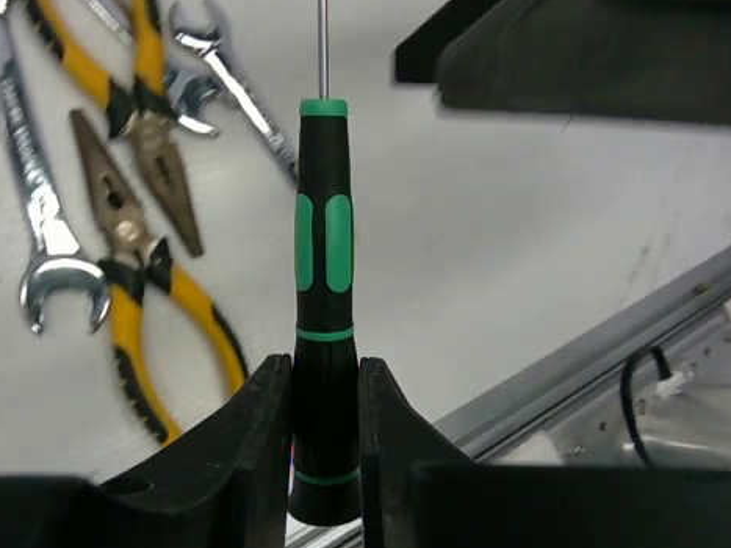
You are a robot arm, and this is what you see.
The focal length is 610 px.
[request] The pliers seen at column 143, row 274 and the table seen at column 515, row 235: which is further from the camera?
(A) the table (B) the pliers
[reply] A
[request] Compared with point column 207, row 277, is the green-black screwdriver seen at column 323, row 359 closer to the camera?
(A) No (B) Yes
[reply] B
[request] Find the depth of point column 623, row 392.
(A) 0.694 m (B) 0.417 m (C) 0.250 m (D) 0.150 m
[reply] B
[request] I need to know if point column 349, row 243 is closer than 0.06 m to the camera.
(A) Yes (B) No
[reply] B
[request] Where along the depth axis is point column 284, row 5, counting from the camera?
(A) 0.168 m (B) 0.686 m (C) 0.339 m (D) 1.387 m
[reply] C
[request] Judge whether point column 689, row 453 lies more than 0.3 m away from the camera.
(A) No (B) Yes
[reply] B
[request] Give me the depth of point column 199, row 218.
(A) 0.306 m (B) 0.171 m
[reply] A
